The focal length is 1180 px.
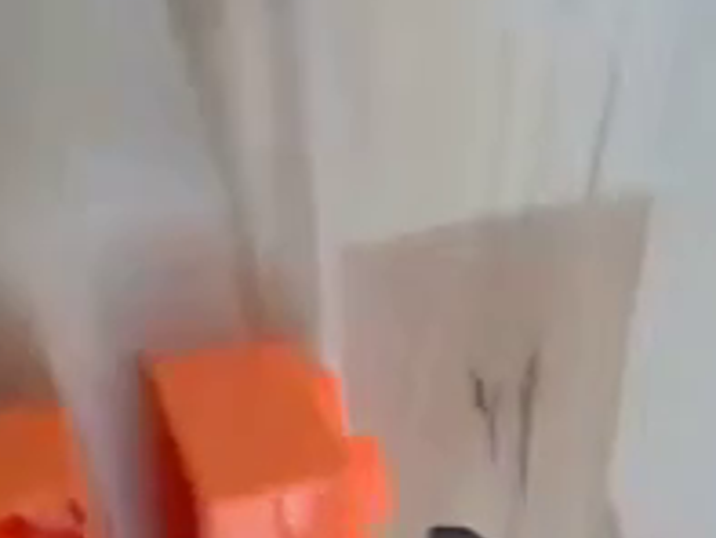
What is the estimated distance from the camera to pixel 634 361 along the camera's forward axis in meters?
0.182

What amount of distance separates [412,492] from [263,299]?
45mm

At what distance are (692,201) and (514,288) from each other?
0.027 meters

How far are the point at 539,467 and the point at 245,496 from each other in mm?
68

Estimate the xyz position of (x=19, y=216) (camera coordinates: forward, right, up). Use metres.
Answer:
(0.135, -0.039, 0.006)

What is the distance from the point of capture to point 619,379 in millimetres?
183

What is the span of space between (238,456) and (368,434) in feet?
0.120

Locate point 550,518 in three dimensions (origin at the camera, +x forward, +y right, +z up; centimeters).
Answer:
(19.3, 3.0, -4.0)

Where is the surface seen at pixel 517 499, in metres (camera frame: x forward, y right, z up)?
(0.188, 0.024, -0.036)

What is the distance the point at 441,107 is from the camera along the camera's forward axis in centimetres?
14.9

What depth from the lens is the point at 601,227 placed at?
167 millimetres

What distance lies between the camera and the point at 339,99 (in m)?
0.144

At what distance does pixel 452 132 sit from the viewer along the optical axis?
15.1 centimetres

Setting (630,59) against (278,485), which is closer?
(278,485)

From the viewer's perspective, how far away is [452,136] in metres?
0.152

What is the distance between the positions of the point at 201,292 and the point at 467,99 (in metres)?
0.040

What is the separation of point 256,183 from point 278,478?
3.6cm

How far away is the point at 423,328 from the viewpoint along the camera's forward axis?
0.165 meters

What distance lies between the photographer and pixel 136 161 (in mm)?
137

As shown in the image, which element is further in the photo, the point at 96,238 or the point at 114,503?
the point at 114,503
